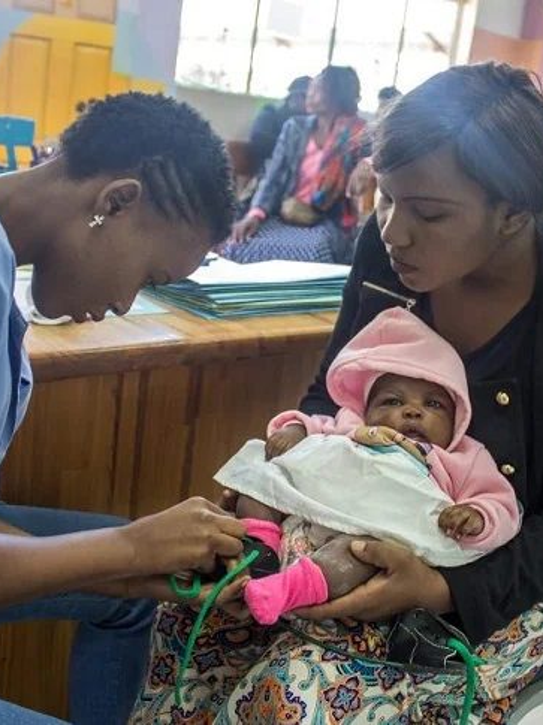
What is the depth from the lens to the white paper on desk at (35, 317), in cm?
163.5
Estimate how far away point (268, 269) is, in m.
1.919
